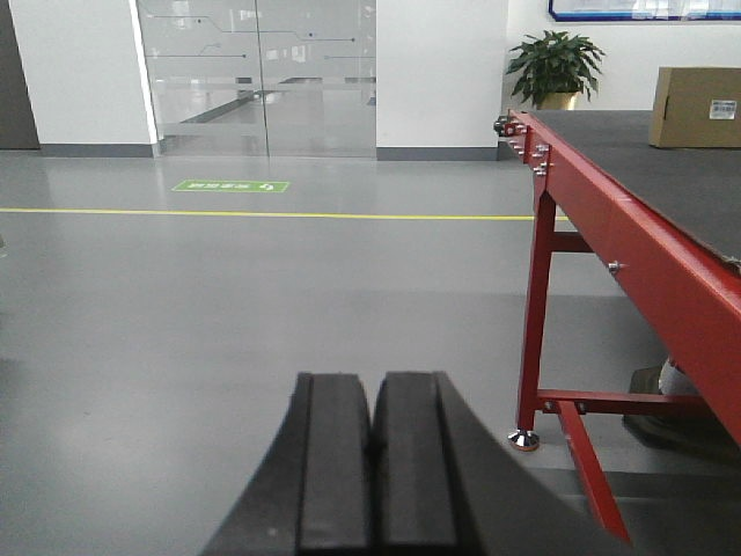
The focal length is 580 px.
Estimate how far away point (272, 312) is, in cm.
210.2
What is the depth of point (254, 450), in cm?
142.3
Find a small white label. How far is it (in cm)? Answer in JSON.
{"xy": [724, 110], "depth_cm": 112.6}
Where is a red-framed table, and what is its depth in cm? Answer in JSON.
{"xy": [602, 221], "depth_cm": 87.7}
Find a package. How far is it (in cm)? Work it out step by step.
Location: (697, 107)
Edge pixels: (694, 147), (695, 67)
Size in pixels = sqrt((695 - 694)^2 + (147 - 67)^2) = 80 px
Physical size: about 15.6 cm
Depth = focal length * physical size / size in pixels = 580 * 15.6 / 80 = 113.1 cm
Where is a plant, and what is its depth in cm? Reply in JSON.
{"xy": [555, 64], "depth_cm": 394.3}
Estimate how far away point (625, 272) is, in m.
0.757
